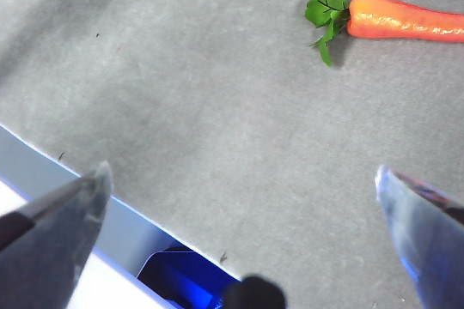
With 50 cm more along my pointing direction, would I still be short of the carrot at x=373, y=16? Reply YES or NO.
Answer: NO
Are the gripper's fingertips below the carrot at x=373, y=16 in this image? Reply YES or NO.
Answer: YES
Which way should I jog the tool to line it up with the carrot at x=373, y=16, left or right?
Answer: Right
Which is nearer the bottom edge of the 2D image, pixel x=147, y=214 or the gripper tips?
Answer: Pixel x=147, y=214
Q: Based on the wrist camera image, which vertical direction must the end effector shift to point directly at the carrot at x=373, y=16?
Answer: Up
